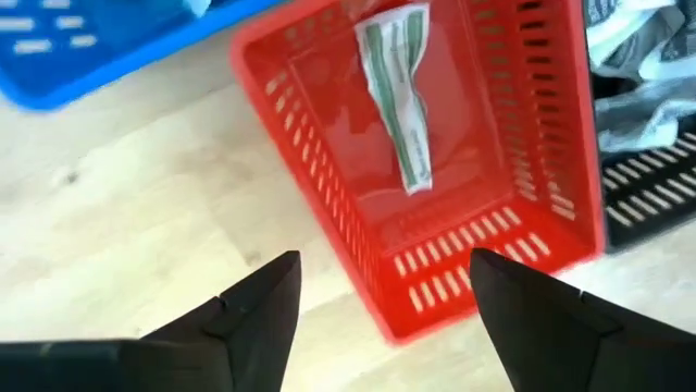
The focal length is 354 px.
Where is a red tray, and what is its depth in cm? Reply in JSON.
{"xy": [326, 207], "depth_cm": 14.0}
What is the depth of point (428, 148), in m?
0.18
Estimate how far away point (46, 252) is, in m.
0.18
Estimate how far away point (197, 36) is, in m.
0.10
